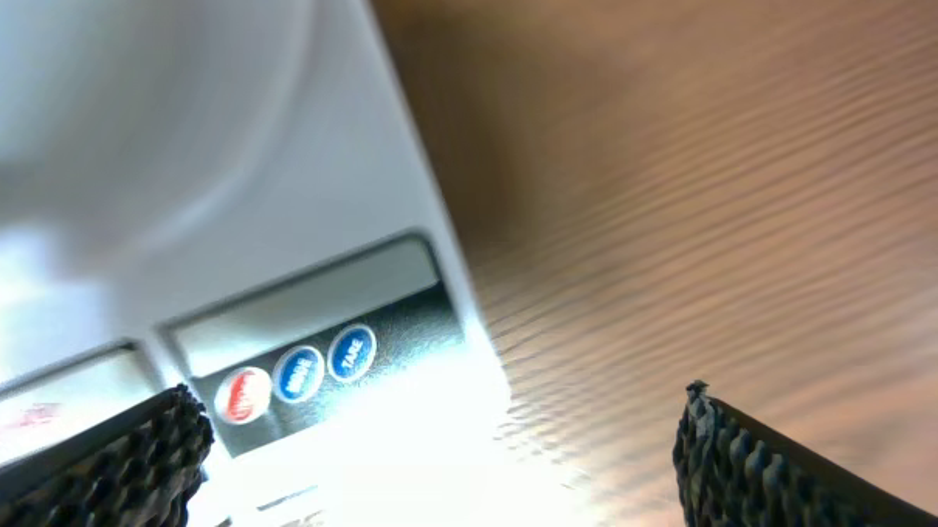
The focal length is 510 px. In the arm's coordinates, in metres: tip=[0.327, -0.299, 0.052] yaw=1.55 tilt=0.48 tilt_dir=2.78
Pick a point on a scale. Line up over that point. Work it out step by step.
Scale: at (202, 239)
Going straight down, the gripper lands at: (418, 376)
Gap right in the picture ≈ -0.052 m
Gap up in the picture ≈ 0.035 m
Picture right, in the arm's axes = (cos(yaw), sin(yaw)) = (cos(1.55), sin(1.55)) = (0.021, 1.000)
Picture up, in the arm's axes = (-sin(yaw), cos(yaw)) = (-1.000, 0.021)
Move = gap right × picture right + gap up × picture up = -0.052 × (0.021, 1.000) + 0.035 × (-1.000, 0.021) = (-0.036, -0.051) m
New position = tip + move = (0.327, -0.299) + (-0.036, -0.051) = (0.291, -0.350) m
Length of the move = √((-0.036)² + (-0.051)²) = 0.062 m
Lined up before the move (within 0.02 m)? 0.062 ≥ 0.02, so no
